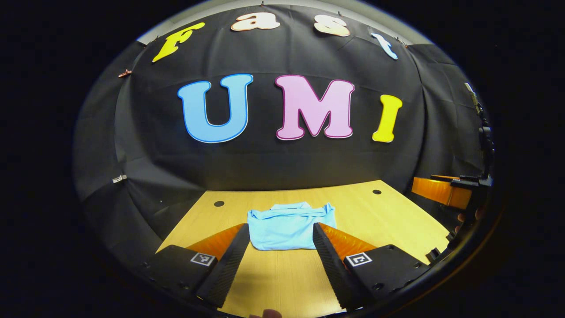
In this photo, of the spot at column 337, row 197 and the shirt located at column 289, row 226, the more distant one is the spot at column 337, row 197.
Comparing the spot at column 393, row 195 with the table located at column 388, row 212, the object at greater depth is the spot at column 393, row 195.
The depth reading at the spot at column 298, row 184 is 0.717 meters.
